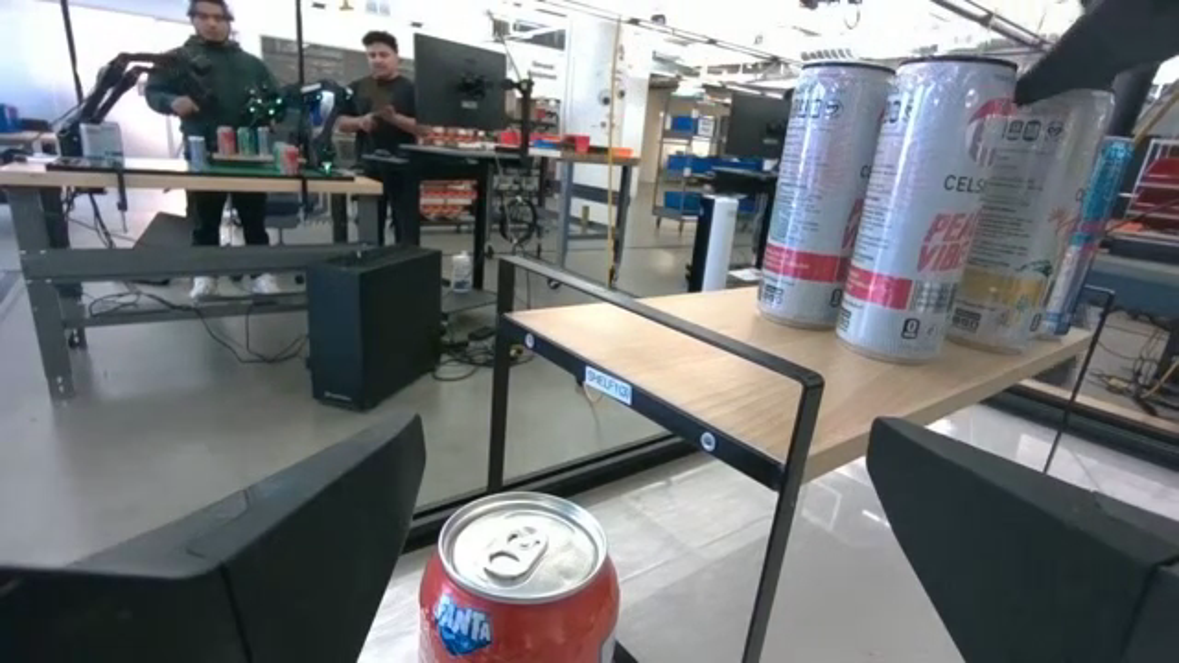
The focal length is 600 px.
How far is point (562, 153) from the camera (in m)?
4.22
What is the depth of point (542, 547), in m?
0.19
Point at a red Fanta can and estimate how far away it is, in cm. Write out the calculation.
Location: (516, 581)
Edge pixels: (422, 577), (616, 577)
Apparent span = 616 - 422 = 194 px
Physical span ≈ 6.0 cm
Distance from the camera = focal length × physical span / apparent span = 600 × 6.0 / 194 = 18.6 cm
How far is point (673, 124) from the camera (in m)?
5.36
